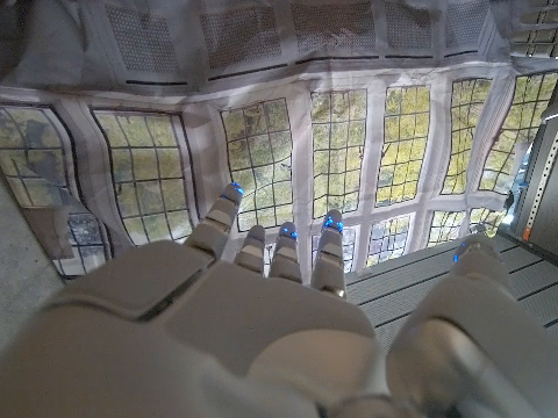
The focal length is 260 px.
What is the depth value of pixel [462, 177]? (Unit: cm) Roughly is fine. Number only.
90

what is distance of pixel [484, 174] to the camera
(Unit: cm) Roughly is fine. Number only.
94

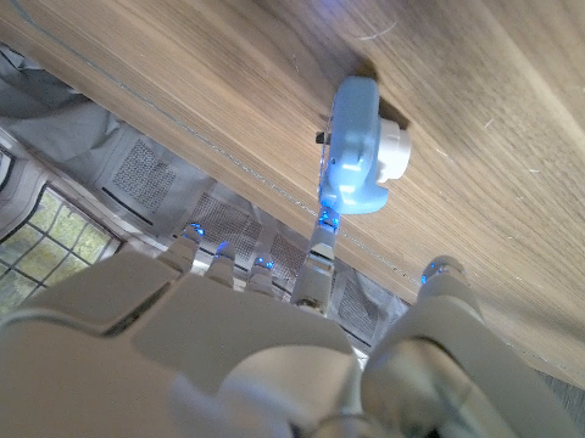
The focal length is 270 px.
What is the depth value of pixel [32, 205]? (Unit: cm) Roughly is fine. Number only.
51

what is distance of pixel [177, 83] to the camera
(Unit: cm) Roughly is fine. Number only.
28

